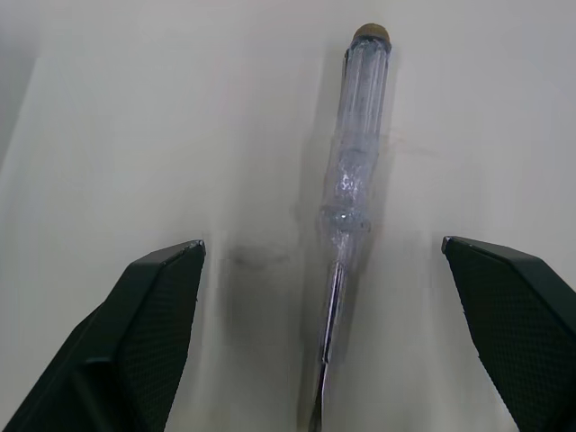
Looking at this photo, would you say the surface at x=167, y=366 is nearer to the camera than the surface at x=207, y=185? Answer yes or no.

Yes.

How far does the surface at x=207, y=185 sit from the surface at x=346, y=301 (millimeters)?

56 mm.

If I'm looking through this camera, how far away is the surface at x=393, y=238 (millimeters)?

106 mm.

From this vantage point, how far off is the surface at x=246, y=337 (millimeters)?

102 mm.

